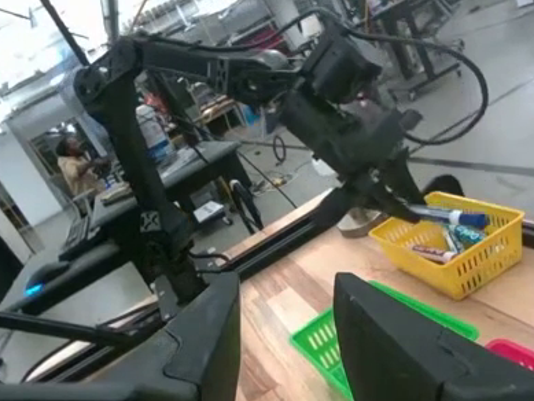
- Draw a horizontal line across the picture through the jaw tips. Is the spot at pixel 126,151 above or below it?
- Above
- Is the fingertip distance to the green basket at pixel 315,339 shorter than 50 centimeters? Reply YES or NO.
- YES
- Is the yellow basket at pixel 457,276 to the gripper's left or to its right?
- Right
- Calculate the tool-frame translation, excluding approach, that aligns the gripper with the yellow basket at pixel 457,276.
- Right: 20.7 centimeters, down: 16.8 centimeters
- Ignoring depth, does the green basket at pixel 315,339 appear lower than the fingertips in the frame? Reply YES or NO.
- YES
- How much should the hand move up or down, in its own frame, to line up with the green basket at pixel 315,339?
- Down: 23.5 centimeters
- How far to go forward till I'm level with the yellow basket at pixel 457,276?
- 30.8 centimeters
